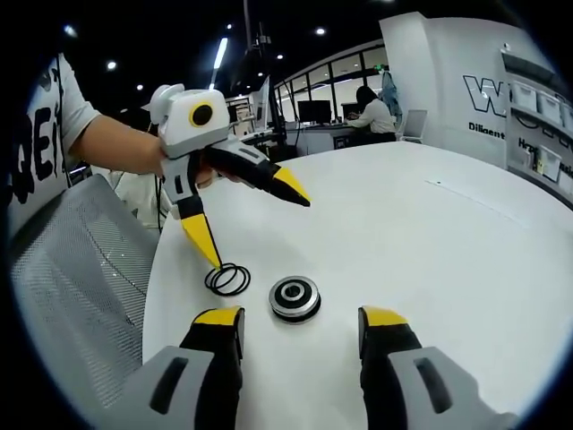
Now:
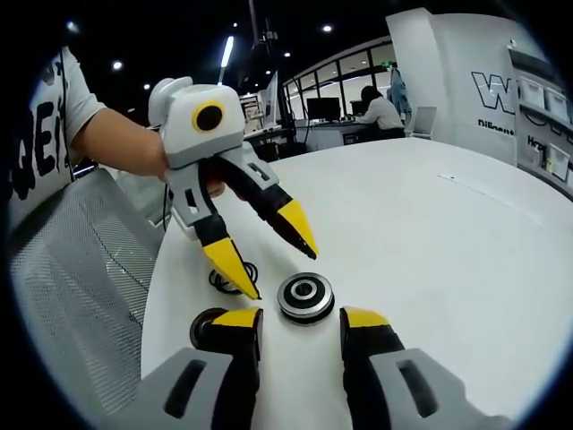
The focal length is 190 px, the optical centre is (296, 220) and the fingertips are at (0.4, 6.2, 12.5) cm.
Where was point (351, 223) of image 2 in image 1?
[339, 228]
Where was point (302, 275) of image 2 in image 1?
[291, 278]
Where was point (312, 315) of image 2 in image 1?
[300, 314]
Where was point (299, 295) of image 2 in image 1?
[288, 296]
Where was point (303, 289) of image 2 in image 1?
[292, 291]
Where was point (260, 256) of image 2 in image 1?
[253, 259]
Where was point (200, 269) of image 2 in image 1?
[196, 271]
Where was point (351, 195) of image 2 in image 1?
[339, 200]
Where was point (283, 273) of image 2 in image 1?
[274, 276]
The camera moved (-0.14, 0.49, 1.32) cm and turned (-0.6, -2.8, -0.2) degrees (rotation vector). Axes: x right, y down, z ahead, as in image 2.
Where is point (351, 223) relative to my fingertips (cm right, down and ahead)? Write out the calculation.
In image 1: (339, 228)
Lens distortion: small
Corrected for the turn = (339, 228) rotated by (0.6, 2.8, 0.2) degrees = (349, 226)
Parallax in y = 226 - 223 = 3 px, too small to triangulate
Depth by eye ≈ 24.1 cm
Right of the camera ≈ 7.2 cm
Down from the camera ≈ 0.4 cm
From the fingertips = (right, down, depth) - fingertips = (7.2, 0.4, 24.1) - (0.4, 6.2, 12.5) = (6.8, -5.8, 11.6) cm
Between the fingers? no
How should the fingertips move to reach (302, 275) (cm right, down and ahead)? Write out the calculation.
In image 1: (291, 278)
Lens distortion: small
Corrected for the turn = (291, 278) rotated by (0.6, 2.8, 0.2) degrees = (300, 276)
Parallax in x = 300 - 302 = -2 px, too small to triangulate
Depth by eye ≈ 15.4 cm
Right of the camera = (x - centre x) × depth / focal length = (302 - 296) × 15.4 / 190 = 0.5 cm
Down from the camera = (y - centre y) × depth / focal length = (275 - 220) × 15.4 / 190 = 4.5 cm
From the fingertips = (right, down, depth) - fingertips = (0.5, 4.5, 15.4) - (0.4, 6.2, 12.5) = (0.1, -1.7, 2.9) cm
Between the fingers? no
